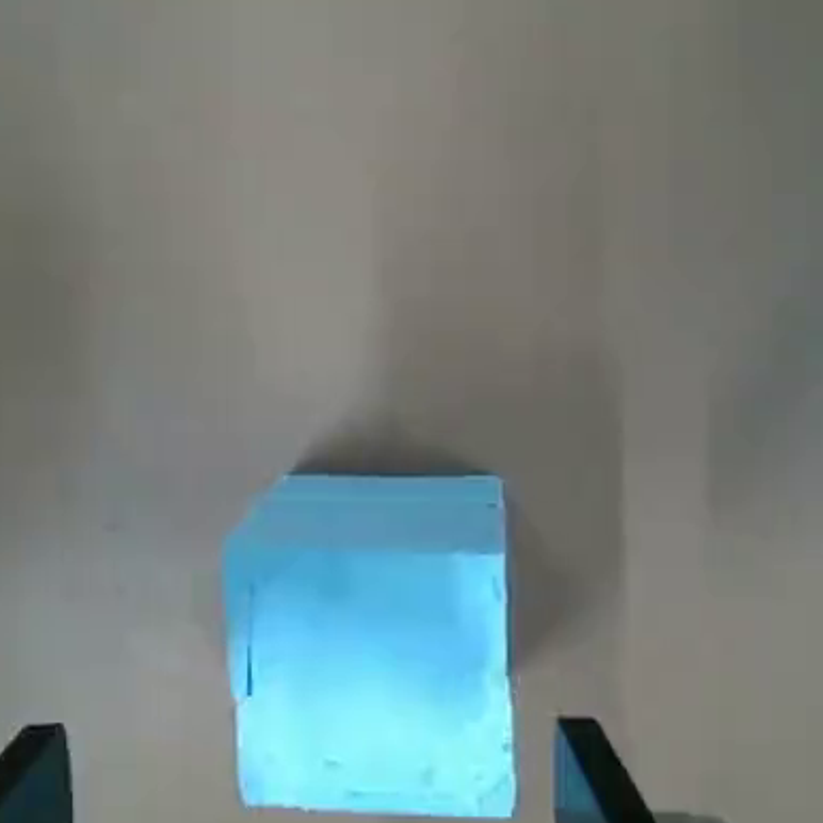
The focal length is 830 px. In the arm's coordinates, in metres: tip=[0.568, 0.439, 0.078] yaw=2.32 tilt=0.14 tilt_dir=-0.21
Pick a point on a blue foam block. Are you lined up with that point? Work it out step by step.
Blue foam block: at (374, 644)
Going straight down, the gripper lands at: (324, 712)
Gap right in the image ≈ 0.010 m
Gap up in the image ≈ 0.014 m
Image right, in the arm's axes = (cos(yaw), sin(yaw)) = (cos(2.32), sin(2.32)) = (-0.681, 0.732)
Image up, in the arm's axes = (-sin(yaw), cos(yaw)) = (-0.732, -0.681)
Move = gap right × image right + gap up × image up = 0.010 × (-0.681, 0.732) + 0.014 × (-0.732, -0.681) = (-0.017, -0.002) m
Target = tip + move = (0.568, 0.439) + (-0.017, -0.002) = (0.551, 0.437) m
Length of the move = √((-0.017)² + (-0.002)²) = 0.017 m
Lined up (within 0.02 m)? 0.017 < 0.02, so yes
